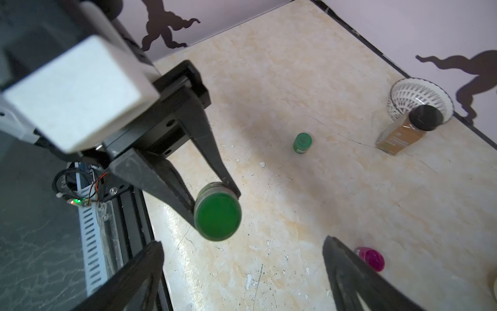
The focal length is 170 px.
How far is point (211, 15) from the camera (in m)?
0.593
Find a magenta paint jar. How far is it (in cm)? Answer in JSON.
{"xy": [370, 255], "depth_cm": 28.8}
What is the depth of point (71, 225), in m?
0.365
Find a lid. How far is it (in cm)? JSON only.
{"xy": [425, 115], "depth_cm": 29.5}
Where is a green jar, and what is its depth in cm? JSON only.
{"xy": [302, 143], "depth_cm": 36.7}
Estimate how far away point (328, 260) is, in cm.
9.6
